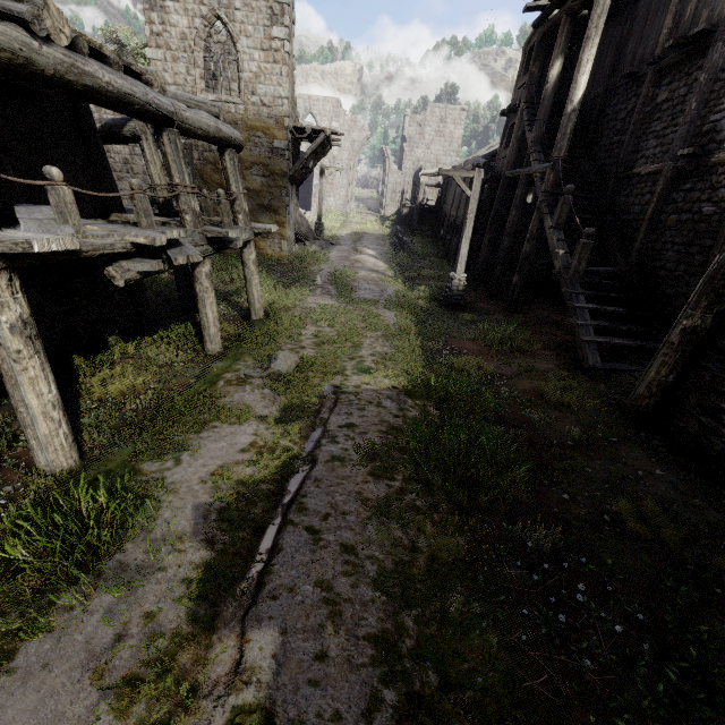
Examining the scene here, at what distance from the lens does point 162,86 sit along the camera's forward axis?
22.3 feet

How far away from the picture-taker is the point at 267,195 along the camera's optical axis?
18250 millimetres

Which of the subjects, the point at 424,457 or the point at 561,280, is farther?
the point at 561,280

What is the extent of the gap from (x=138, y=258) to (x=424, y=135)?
40.5 m

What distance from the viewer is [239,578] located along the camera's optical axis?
3.44 meters

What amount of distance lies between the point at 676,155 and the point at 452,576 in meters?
12.2

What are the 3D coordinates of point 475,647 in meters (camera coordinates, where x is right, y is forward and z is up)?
(0.96, 3.08, -2.42)

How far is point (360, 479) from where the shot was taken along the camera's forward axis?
15.7 feet

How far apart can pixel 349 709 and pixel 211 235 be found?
25.7ft

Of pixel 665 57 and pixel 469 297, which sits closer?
pixel 665 57

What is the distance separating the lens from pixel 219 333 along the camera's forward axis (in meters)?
8.63

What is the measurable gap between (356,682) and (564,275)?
1088cm

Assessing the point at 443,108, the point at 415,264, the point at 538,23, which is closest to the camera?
the point at 538,23

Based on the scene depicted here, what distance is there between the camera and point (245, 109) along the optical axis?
55.1ft

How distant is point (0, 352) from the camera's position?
4062mm

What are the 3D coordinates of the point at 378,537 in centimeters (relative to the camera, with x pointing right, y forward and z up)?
(18, 395, -190)

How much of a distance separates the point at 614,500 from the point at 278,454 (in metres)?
4.61

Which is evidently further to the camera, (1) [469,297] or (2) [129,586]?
(1) [469,297]

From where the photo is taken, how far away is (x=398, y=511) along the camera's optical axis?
4234 millimetres

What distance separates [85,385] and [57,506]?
368 centimetres

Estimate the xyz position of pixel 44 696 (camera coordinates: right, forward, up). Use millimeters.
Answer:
(-2173, 2479, -2281)

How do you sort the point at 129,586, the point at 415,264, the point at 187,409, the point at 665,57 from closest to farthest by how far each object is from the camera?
the point at 129,586
the point at 187,409
the point at 665,57
the point at 415,264

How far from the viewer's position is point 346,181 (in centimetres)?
4003
